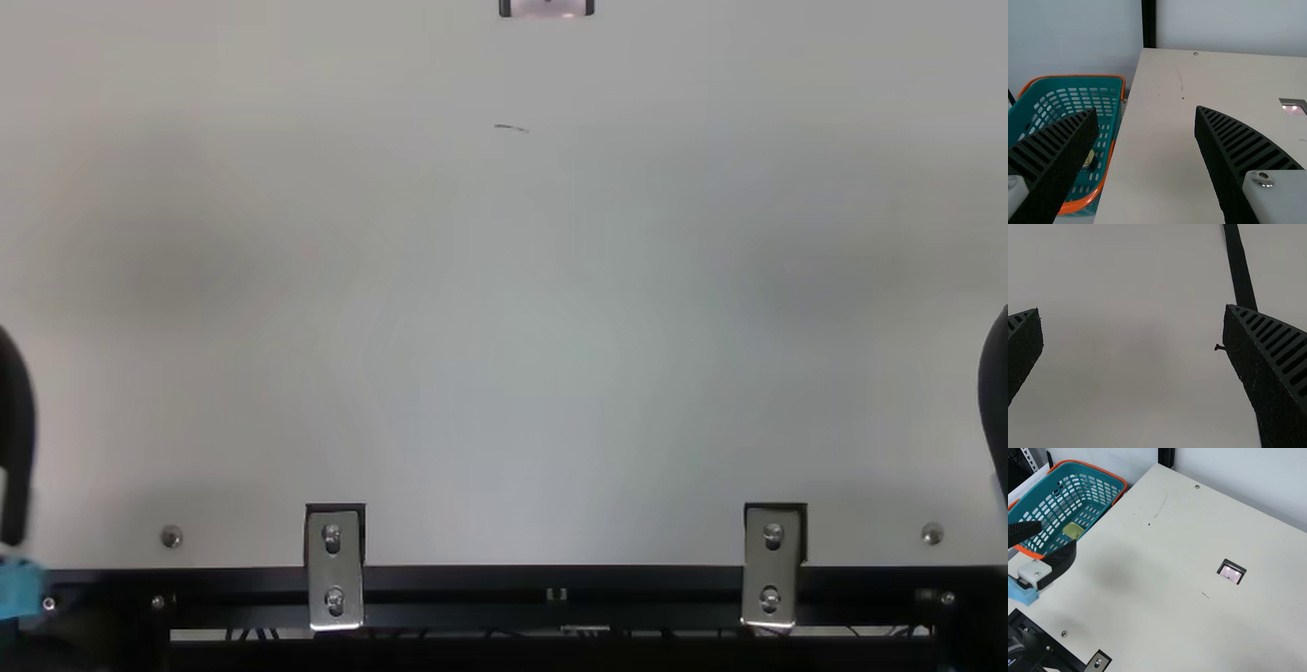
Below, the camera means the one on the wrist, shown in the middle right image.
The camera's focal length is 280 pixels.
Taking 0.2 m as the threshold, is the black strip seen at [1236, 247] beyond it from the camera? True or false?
True
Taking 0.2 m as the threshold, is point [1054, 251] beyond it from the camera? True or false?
True
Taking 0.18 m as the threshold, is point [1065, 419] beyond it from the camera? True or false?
True
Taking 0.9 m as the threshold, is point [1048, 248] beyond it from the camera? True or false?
False
